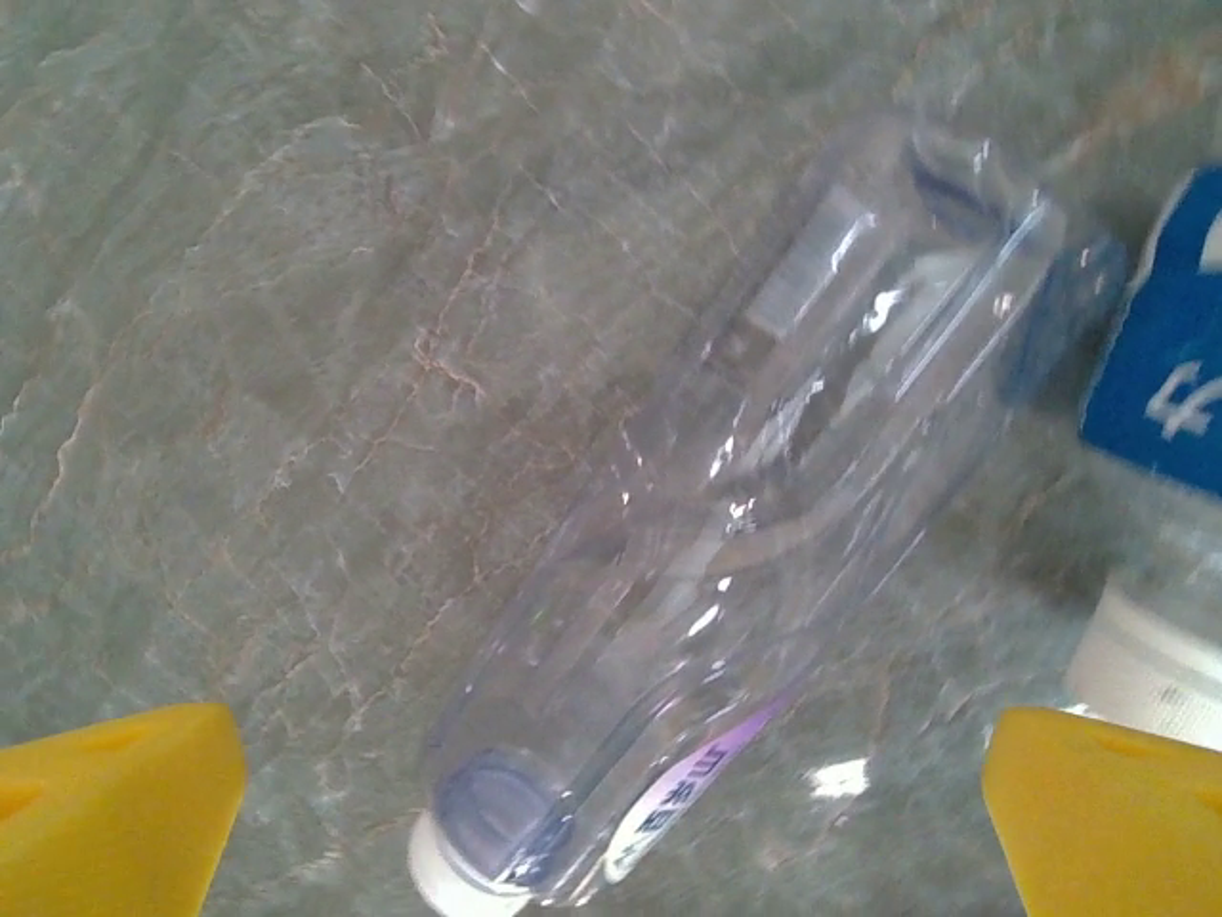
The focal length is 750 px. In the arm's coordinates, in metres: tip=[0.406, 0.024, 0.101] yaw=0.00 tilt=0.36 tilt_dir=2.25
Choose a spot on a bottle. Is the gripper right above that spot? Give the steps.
Bottle: at (919, 285)
Going straight down, the gripper lands at: (700, 544)
Gap right in the picture ≈ 0.045 m
Gap up in the picture ≈ 0.057 m
Picture right, in the arm's axes = (cos(yaw), sin(yaw)) = (cos(0.00), sin(0.00)) = (1.000, 0.000)
Picture up, in the arm's axes = (-sin(yaw), cos(yaw)) = (0.000, 1.000)
Move = gap right * picture right + gap up * picture up = 0.045 * (1.000, 0.000) + 0.057 * (0.000, 1.000) = (0.045, 0.057) m
New position = tip + move = (0.406, 0.024) + (0.045, 0.057) = (0.451, 0.081) m
Distance to move = sqrt(0.045^2 + 0.057^2) = 0.073 m
Lined up (within 0.02 m)? 0.073 >= 0.02, so no
